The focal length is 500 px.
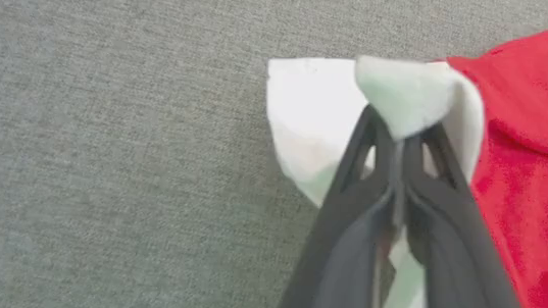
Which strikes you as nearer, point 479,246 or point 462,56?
point 479,246

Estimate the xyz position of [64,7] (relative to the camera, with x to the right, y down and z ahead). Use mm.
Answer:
(-73, -52, 186)

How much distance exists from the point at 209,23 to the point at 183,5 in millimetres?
13

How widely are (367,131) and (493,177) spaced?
4.12 inches

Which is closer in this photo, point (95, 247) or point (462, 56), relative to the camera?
point (95, 247)

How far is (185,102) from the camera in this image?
17.8 cm

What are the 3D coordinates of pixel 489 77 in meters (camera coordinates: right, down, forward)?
(0.086, -0.030, 0.186)

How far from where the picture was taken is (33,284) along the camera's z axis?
156 mm

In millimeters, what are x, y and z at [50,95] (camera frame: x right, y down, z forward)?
(-70, -20, 174)

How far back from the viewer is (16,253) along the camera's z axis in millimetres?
158

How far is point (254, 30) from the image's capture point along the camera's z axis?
192mm

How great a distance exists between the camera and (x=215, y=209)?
16.7 centimetres

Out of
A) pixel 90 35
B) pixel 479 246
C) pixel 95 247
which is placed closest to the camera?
pixel 479 246

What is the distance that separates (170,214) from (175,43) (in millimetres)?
62

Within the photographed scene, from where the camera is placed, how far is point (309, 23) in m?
0.196

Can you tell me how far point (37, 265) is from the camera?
0.157 m

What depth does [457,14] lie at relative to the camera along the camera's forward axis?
0.210 metres

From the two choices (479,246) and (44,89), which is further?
(44,89)

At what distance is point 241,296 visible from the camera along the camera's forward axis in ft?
0.526

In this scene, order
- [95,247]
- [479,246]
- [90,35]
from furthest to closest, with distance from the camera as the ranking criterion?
[90,35], [95,247], [479,246]

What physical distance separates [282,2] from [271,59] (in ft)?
0.096

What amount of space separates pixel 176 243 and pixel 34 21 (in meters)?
0.091

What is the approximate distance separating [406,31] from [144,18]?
10.4 cm
